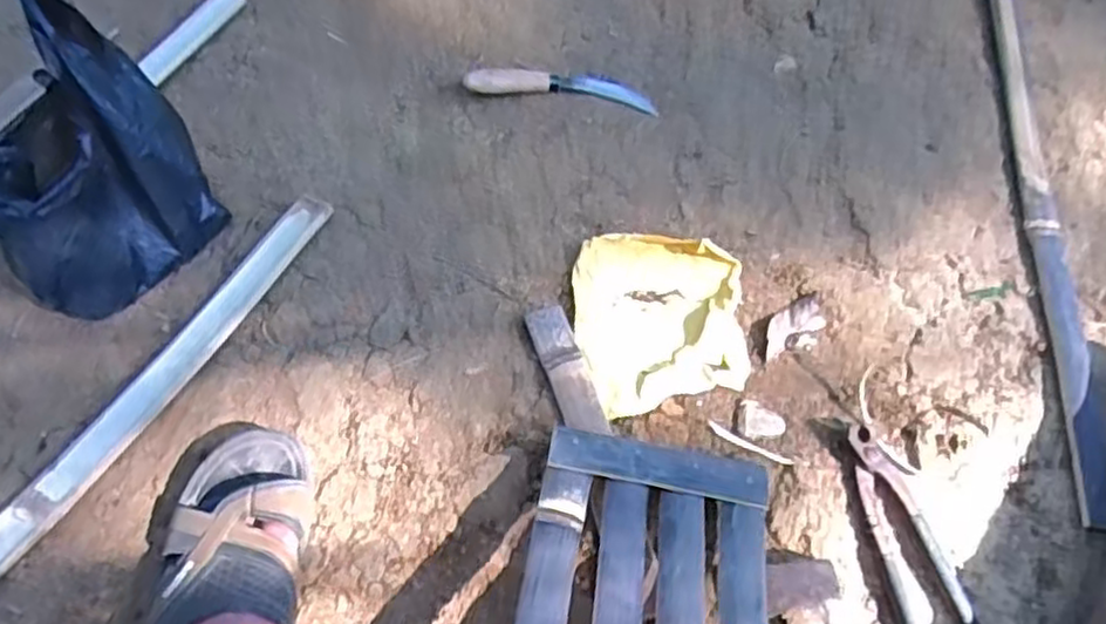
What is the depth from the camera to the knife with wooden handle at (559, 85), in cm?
86.7
